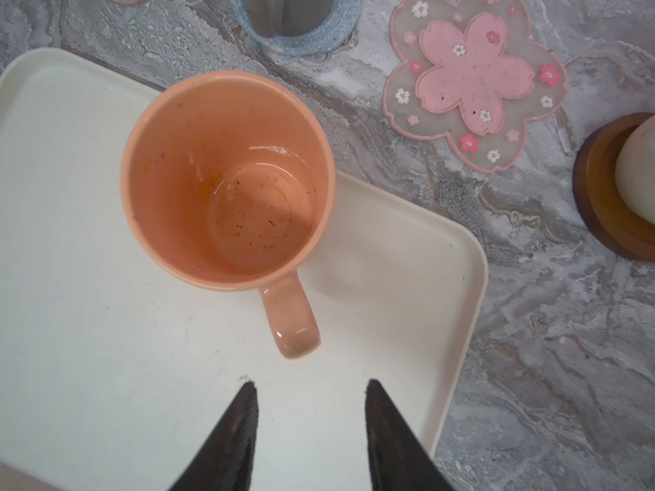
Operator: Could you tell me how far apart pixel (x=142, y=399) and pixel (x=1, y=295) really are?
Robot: 12.4 cm
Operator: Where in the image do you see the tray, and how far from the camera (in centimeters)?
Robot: (x=42, y=297), 18.6 cm
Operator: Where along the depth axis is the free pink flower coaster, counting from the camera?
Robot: 23.3 cm
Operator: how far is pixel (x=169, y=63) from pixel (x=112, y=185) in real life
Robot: 10.2 cm
